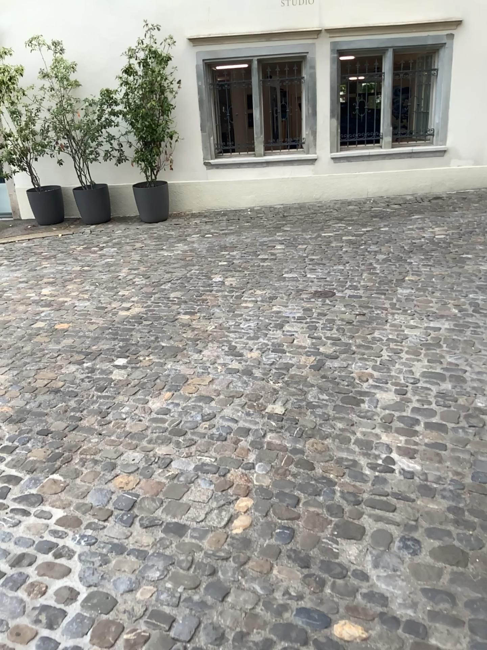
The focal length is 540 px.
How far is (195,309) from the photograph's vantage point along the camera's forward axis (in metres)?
4.38

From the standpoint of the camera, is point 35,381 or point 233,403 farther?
point 35,381

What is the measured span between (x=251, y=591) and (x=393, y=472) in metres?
0.88

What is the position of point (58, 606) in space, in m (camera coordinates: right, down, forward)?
(-0.62, 0.97, 1.80)

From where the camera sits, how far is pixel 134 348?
3785mm

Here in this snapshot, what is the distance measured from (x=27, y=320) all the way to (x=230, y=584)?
10.9 feet

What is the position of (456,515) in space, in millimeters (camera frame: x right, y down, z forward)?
(844, 778, 2119)

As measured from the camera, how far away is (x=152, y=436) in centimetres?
274

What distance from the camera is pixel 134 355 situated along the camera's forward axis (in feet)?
12.0

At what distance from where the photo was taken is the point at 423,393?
9.66 feet

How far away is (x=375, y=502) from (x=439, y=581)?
16.3 inches

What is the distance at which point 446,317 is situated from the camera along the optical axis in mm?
3824

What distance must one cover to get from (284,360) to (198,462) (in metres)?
1.09

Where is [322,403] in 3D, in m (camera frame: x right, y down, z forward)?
(0.43, 0.46, 2.91)

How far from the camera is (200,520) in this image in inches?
84.4

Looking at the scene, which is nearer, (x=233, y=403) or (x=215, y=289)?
(x=233, y=403)

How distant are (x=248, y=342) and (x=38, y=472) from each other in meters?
1.63

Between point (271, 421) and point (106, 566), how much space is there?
112cm

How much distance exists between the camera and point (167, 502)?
7.42ft

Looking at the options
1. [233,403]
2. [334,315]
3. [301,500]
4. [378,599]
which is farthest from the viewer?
[334,315]

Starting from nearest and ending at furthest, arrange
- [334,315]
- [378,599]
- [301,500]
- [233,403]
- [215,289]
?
[378,599] < [301,500] < [233,403] < [334,315] < [215,289]

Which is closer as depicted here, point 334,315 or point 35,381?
point 35,381

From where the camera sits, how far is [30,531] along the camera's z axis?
216 cm
